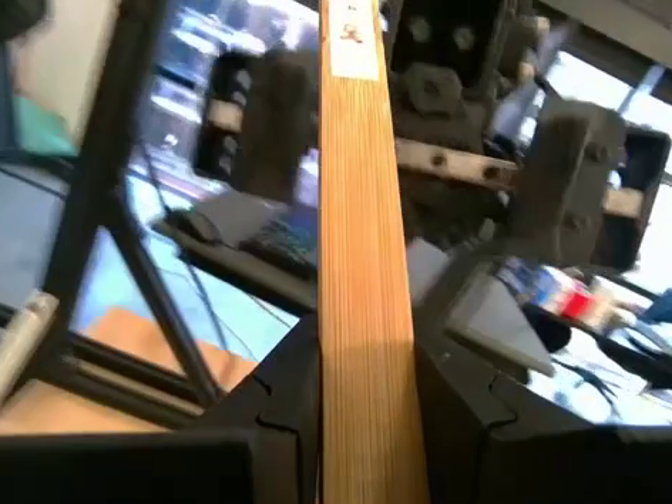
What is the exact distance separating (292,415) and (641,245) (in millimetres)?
166

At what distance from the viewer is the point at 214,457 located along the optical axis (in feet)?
0.11

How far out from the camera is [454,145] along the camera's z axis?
0.610 ft

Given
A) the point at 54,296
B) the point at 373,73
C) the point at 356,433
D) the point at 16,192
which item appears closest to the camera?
the point at 356,433

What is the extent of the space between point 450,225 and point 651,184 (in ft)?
0.24

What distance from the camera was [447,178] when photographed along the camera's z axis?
0.19 m

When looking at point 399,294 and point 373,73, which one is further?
point 373,73

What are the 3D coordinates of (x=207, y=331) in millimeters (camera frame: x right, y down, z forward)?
(-199, 122, 706)

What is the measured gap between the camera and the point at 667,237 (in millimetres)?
3596

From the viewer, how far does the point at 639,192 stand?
0.18 meters

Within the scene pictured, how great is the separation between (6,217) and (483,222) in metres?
2.77

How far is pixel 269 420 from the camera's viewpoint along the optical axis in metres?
0.06

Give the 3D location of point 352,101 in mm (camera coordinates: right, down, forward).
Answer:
(4, -39, 121)

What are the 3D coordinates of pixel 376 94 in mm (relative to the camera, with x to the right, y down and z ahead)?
(11, -42, 123)

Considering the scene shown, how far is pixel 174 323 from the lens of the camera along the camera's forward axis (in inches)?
18.76

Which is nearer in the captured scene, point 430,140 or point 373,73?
point 373,73

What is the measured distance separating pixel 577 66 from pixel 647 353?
79.47 inches

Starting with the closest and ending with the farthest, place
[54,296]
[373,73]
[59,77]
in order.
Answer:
1. [373,73]
2. [54,296]
3. [59,77]

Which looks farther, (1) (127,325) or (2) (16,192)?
(2) (16,192)

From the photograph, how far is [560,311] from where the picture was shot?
216.6 centimetres

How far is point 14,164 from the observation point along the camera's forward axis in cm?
292.1

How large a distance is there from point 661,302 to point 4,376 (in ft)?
11.36
